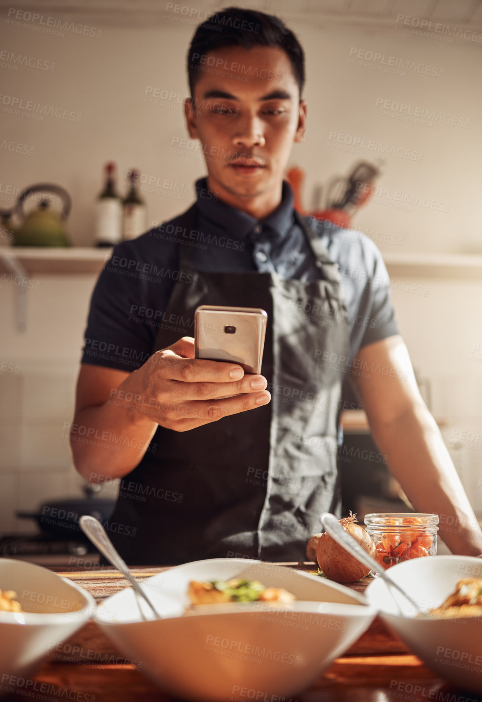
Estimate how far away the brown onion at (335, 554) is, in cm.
72.5
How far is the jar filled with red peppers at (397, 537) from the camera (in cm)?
73.9
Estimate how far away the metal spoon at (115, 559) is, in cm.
51.5
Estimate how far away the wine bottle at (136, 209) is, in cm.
245.1
